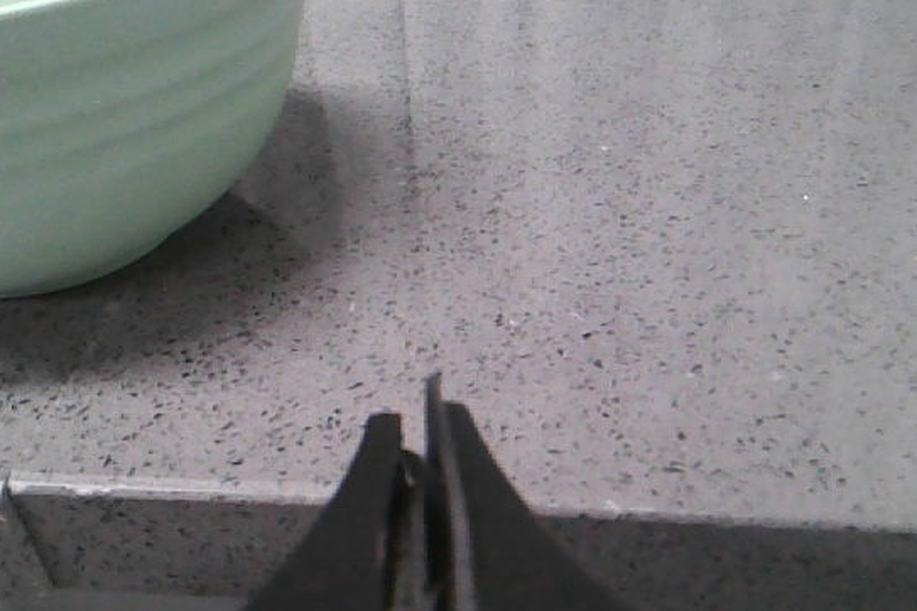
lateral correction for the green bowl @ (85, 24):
7 centimeters to the left
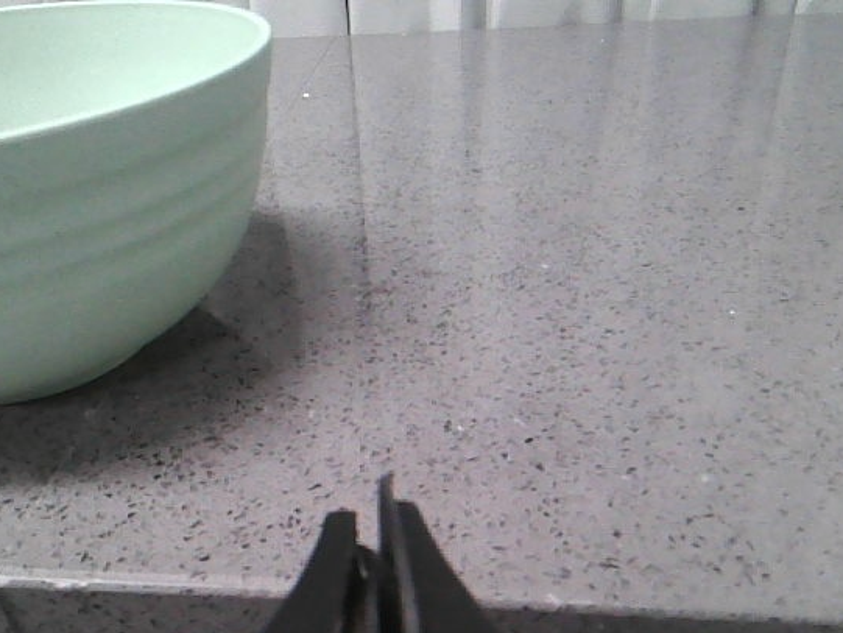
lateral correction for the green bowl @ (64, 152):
7 centimeters to the left
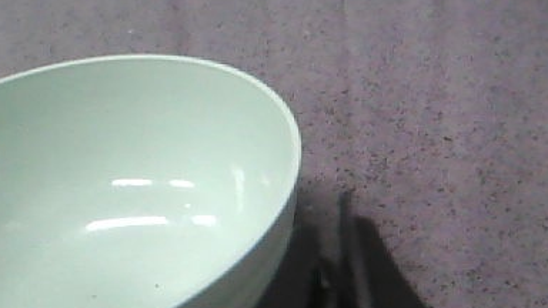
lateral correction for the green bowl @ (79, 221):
13 centimeters to the left
